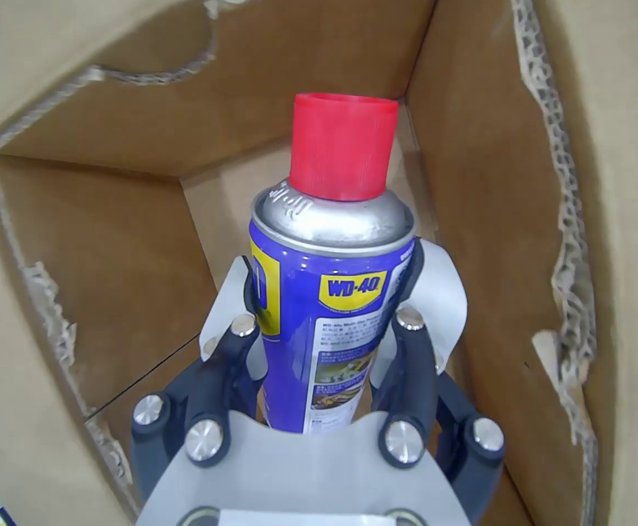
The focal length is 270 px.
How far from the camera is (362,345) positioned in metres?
0.10

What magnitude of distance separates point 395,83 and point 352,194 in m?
0.14

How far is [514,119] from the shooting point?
0.08 metres

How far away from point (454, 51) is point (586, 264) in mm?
98

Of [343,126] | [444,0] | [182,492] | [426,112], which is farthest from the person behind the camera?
[426,112]

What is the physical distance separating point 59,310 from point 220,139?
0.464 feet

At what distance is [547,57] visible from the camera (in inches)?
2.63

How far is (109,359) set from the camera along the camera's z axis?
0.501 ft

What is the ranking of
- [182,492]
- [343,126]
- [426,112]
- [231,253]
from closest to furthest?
[182,492] < [343,126] < [426,112] < [231,253]

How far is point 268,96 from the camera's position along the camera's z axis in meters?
0.15

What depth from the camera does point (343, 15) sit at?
10.0cm

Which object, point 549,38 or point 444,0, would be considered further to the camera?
point 444,0

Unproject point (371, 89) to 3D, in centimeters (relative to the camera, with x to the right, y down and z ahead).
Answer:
(3.5, -11.6, 17.0)

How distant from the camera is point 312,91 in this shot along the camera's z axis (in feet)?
0.50

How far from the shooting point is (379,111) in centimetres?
7.4

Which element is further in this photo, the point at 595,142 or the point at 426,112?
the point at 426,112

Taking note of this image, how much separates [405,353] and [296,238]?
0.05 meters

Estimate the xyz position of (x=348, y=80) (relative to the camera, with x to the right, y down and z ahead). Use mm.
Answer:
(18, -109, 152)

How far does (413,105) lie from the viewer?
7.34 inches

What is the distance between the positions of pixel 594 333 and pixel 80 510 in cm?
28.1

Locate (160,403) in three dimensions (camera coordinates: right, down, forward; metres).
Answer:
(-0.043, 0.038, 0.070)

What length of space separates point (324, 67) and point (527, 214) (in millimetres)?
119

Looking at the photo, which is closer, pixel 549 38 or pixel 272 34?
pixel 549 38
